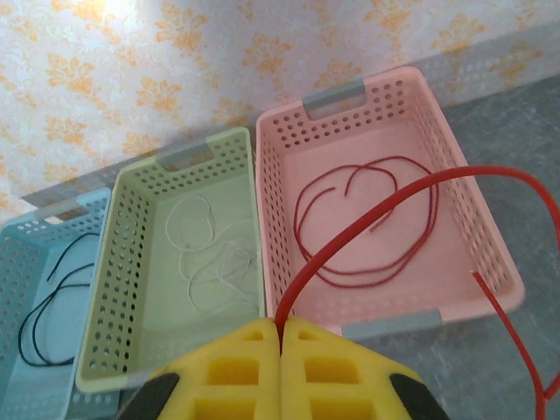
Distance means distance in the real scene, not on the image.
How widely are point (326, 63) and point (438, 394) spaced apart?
0.37 meters

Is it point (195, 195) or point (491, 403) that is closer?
point (491, 403)

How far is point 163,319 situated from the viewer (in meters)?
0.44

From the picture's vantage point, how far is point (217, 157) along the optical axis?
0.48m

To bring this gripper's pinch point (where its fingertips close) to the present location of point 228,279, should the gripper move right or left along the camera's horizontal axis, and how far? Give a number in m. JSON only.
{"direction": "left", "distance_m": 0.070}

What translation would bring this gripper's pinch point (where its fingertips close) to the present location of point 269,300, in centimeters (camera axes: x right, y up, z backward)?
(-1.3, -5.2, -22.7)

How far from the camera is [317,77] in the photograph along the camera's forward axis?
42.0 centimetres

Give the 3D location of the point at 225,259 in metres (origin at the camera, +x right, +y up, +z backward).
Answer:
(-0.077, -0.069, -0.454)

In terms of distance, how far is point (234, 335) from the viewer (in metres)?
0.08

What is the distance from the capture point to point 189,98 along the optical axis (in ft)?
1.40

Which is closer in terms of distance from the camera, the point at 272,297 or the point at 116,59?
the point at 272,297

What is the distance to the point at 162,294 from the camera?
46.0 centimetres

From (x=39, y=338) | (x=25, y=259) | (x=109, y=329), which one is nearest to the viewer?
(x=109, y=329)

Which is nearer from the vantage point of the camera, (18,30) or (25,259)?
(18,30)

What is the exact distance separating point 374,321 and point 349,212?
0.569 feet

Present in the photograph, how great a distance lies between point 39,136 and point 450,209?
52.7 centimetres

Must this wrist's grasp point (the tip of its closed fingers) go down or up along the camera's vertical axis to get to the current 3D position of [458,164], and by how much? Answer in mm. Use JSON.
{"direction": "up", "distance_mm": 77}

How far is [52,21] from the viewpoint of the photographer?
0.34 meters

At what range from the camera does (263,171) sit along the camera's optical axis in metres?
0.41

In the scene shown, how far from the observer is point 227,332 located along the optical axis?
0.40m

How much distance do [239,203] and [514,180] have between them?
1.134 ft

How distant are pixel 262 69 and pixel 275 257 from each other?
0.22 metres

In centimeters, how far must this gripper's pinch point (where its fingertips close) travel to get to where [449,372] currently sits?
29.7

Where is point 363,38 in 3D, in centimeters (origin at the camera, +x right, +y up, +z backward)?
(9.0, 19.0, -38.3)

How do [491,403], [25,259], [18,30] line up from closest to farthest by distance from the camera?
1. [491,403]
2. [18,30]
3. [25,259]

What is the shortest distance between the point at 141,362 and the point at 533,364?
1.369 ft

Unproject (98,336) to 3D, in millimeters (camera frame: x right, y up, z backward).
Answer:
(-209, -146, -384)
